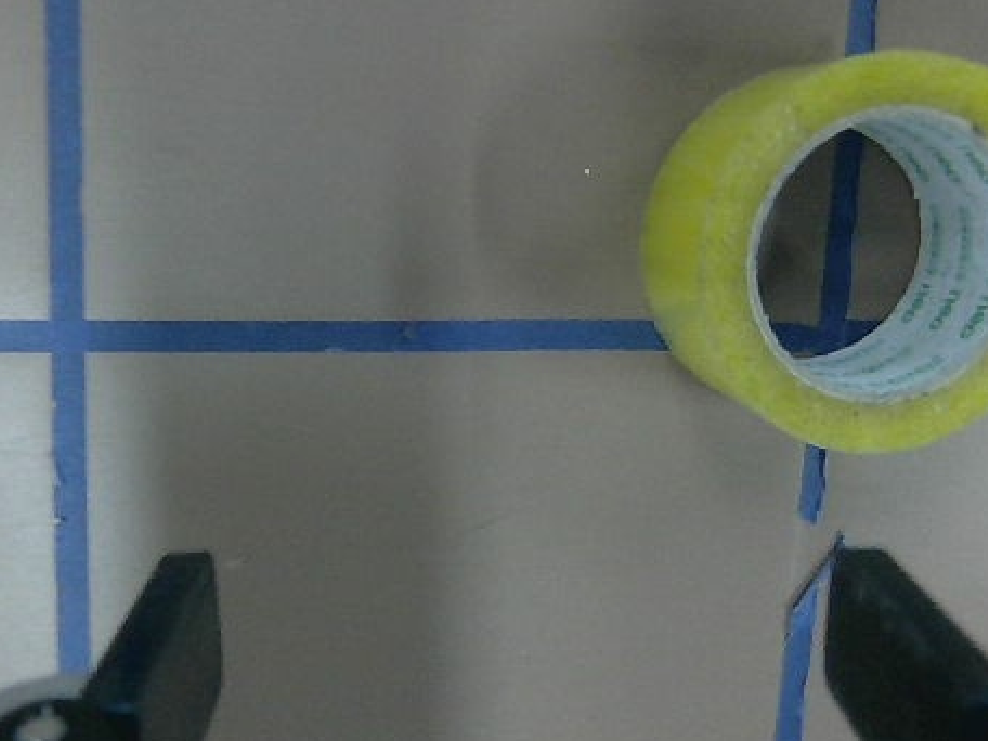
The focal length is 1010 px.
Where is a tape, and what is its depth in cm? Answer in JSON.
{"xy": [971, 326], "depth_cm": 29.9}
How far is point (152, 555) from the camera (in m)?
0.316
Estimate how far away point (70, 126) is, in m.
0.292
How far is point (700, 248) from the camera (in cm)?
27.2
